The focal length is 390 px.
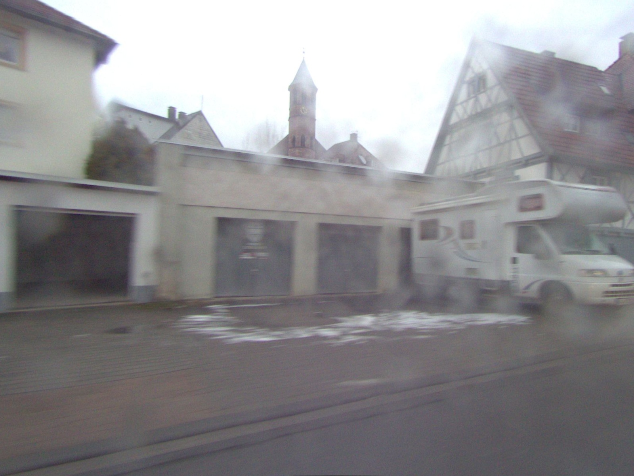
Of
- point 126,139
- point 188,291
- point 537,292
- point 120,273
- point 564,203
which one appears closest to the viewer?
point 564,203

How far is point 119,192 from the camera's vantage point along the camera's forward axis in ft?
31.3

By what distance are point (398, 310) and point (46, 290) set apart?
939cm

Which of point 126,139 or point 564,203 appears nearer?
point 564,203

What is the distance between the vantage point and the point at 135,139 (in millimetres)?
16500

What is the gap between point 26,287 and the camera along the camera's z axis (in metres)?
11.6

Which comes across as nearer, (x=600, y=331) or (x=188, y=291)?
(x=600, y=331)

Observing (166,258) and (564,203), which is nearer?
(564,203)

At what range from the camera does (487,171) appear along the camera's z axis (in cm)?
1714

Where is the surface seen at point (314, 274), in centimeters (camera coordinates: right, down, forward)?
(-5, 109, 1204)

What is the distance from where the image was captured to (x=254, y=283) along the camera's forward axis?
11526 millimetres

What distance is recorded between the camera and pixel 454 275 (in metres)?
10.6

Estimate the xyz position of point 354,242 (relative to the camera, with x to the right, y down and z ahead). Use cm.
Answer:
(125, 15, 1277)

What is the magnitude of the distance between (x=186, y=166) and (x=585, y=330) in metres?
9.90

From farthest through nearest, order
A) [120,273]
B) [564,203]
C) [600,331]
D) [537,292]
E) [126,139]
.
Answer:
[126,139] > [120,273] > [537,292] > [564,203] > [600,331]

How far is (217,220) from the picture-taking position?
36.4ft

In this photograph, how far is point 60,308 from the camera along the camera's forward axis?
28.6 ft

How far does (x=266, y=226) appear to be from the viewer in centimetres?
1169

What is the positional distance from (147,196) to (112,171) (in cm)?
645

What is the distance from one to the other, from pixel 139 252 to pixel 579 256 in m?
9.99

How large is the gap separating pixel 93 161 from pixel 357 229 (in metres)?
10.5

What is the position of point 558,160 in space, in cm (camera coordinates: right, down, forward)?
(916, -280, 1430)

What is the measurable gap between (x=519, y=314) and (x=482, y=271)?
2.17 metres
